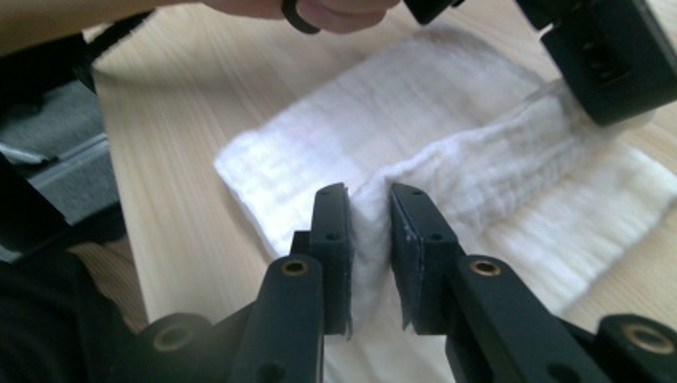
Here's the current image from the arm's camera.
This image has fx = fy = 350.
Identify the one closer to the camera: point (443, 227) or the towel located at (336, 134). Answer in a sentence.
Of point (443, 227) and the towel located at (336, 134), the shallower in depth is point (443, 227).
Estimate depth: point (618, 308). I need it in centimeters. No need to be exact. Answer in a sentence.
From where the picture was taken, point (618, 308) is about 12 cm away.
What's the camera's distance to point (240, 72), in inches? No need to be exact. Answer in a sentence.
Point (240, 72) is at a depth of 9 in.
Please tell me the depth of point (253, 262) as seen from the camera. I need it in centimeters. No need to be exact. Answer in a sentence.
The z-distance from the camera to point (253, 262) is 15 cm.
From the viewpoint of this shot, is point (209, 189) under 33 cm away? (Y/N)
Y
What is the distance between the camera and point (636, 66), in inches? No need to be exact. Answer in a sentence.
Point (636, 66) appears at a camera distance of 4 in.
